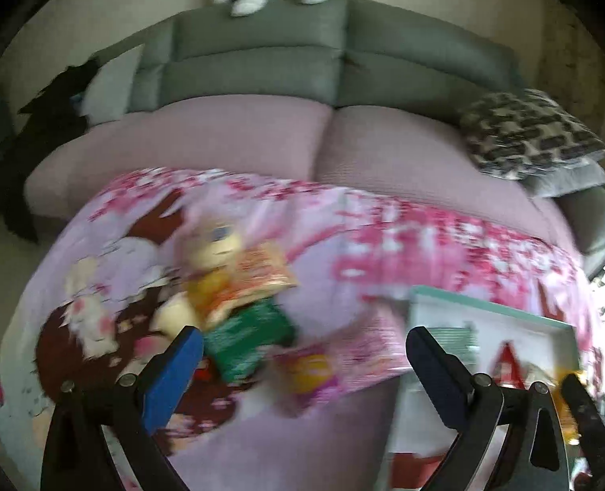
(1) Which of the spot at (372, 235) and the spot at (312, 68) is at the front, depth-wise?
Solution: When the spot at (372, 235) and the spot at (312, 68) are compared by distance to the camera, the closer is the spot at (372, 235).
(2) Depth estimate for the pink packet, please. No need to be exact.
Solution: Judging by eye, the pink packet is 15 cm from the camera.
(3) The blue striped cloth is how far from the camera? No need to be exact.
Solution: There isn't a blue striped cloth in this view.
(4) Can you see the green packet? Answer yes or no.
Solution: yes
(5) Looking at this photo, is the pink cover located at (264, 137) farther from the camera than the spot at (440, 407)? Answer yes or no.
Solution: yes
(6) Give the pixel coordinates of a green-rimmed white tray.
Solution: (483, 304)
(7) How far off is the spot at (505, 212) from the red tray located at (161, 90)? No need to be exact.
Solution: I can't spot any red tray.
